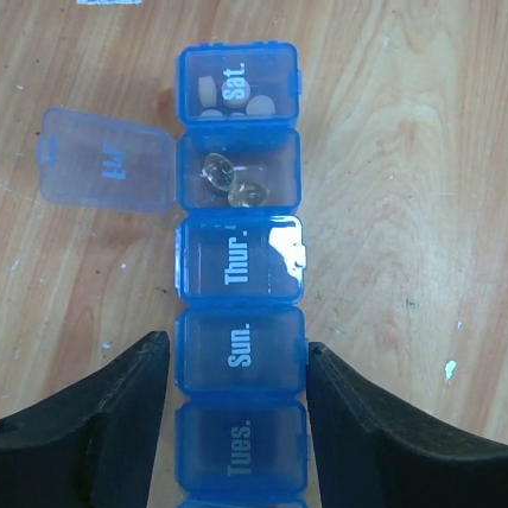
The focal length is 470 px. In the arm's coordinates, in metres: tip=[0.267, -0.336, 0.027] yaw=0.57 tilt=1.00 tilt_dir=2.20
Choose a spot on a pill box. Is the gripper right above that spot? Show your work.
Pill box: at (232, 349)
Spot straight below the gripper: (235, 346)
Gap right in the image ≈ 0.000 m
Gap up in the image ≈ 0.000 m
Image right, in the arm's axes = (cos(yaw), sin(yaw)) = (cos(0.57), sin(0.57)) = (0.842, 0.540)
Image up, in the arm's axes = (-sin(yaw), cos(yaw)) = (-0.540, 0.842)
Move = gap right · image right + gap up · image up = 0.000 · (0.842, 0.540) + 0.000 · (-0.540, 0.842) = (0.000, 0.000) m
Goal = tip + move = (0.267, -0.336) + (0.000, 0.000) = (0.267, -0.336) m
Distance to move = √(0.000² + 0.000²) = 0.000 m
Lined up (within 0.02 m)? 0.000 < 0.02, so yes
